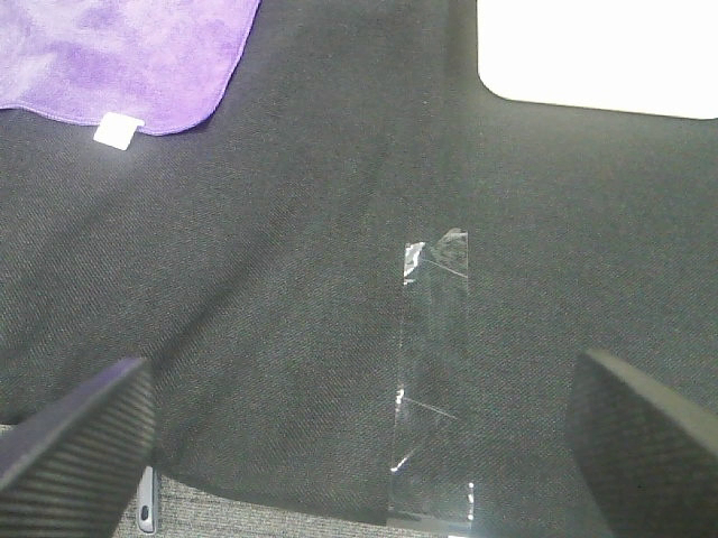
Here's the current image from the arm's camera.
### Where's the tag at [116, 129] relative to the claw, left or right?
Left

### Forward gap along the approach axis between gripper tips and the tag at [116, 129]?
Around 0.354 metres

